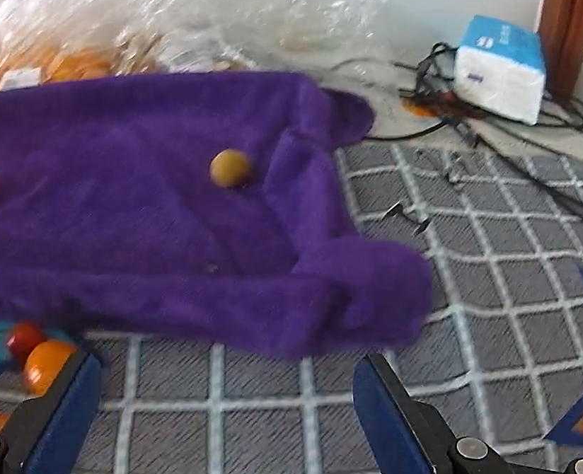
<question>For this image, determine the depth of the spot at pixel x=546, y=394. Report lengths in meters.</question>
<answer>About 0.190 meters.</answer>
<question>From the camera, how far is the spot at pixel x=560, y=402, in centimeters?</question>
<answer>I'd estimate 18.7 centimeters.</answer>
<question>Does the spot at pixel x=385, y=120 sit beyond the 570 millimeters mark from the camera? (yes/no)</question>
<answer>No</answer>
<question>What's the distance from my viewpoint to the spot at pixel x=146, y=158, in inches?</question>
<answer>I'd say 11.7 inches.</answer>
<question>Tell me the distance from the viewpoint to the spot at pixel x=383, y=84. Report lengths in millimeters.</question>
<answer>The camera is 381 millimeters from the spot at pixel x=383, y=84.</answer>
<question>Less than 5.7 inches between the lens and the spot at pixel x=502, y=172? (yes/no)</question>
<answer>No</answer>
